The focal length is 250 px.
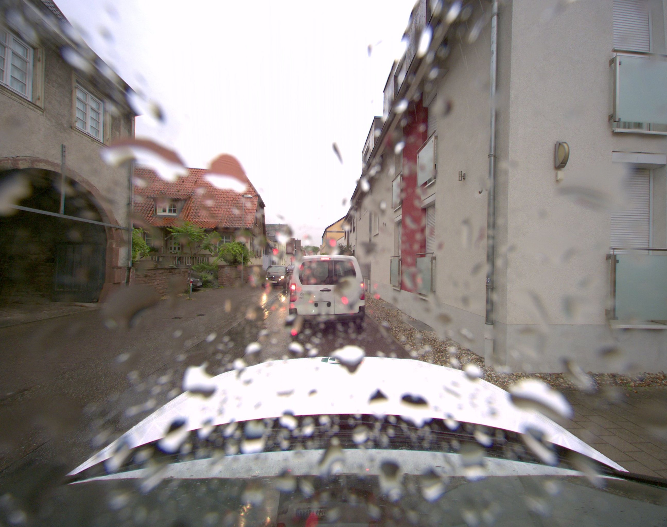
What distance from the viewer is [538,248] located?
372cm

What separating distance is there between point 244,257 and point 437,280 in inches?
621

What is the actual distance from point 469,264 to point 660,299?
269 centimetres

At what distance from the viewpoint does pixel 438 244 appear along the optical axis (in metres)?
5.80

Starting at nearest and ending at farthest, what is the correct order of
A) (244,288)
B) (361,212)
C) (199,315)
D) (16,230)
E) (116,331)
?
(116,331) → (199,315) → (16,230) → (244,288) → (361,212)

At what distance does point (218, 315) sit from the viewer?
24.5 feet

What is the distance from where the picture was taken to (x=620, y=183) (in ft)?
13.0

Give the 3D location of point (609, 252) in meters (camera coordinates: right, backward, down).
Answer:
(4.30, -3.96, -0.15)

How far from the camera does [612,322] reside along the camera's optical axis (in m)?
3.76

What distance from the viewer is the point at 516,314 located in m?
3.68

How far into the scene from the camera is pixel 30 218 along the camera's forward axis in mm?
8154

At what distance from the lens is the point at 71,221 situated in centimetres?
817

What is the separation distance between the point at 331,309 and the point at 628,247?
17.0 ft

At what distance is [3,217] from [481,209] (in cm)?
1374

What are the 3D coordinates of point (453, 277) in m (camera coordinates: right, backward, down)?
(2.36, -5.12, 0.30)

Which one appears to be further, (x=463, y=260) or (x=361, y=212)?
(x=361, y=212)

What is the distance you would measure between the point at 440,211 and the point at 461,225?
1007mm

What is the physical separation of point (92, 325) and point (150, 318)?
44.5 inches

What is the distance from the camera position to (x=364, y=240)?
16.3m

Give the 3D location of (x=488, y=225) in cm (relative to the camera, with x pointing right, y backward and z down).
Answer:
(233, -386, -56)

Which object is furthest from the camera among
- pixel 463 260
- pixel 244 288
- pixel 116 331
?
pixel 244 288

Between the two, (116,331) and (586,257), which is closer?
(586,257)
